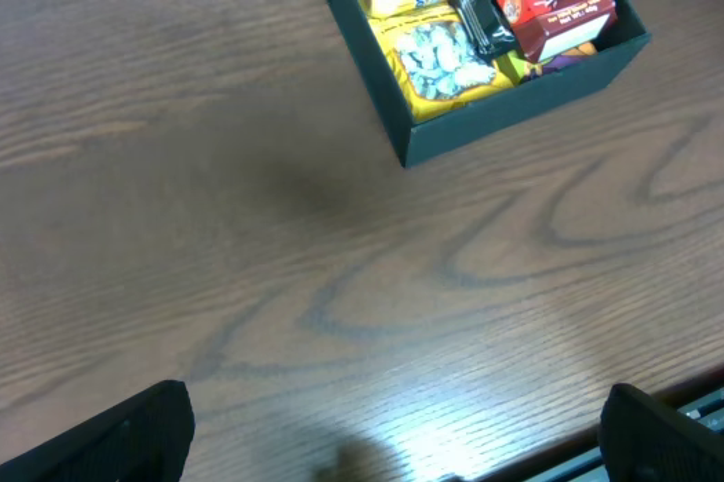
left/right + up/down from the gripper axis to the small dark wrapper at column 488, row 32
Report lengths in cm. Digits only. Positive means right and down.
7.7, -7.1

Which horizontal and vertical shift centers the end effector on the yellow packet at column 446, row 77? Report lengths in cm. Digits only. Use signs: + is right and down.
4.4, -3.7

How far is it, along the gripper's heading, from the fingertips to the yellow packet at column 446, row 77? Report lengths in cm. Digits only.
32.0

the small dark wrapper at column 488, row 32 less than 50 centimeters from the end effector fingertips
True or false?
true

